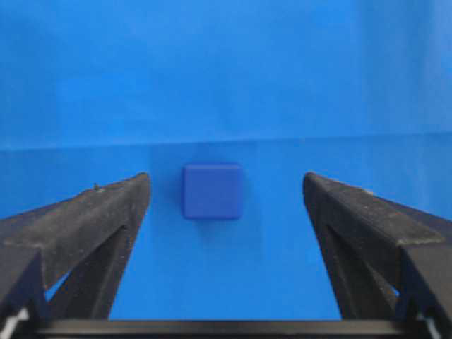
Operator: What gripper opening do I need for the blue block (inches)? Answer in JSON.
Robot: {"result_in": 1.7}
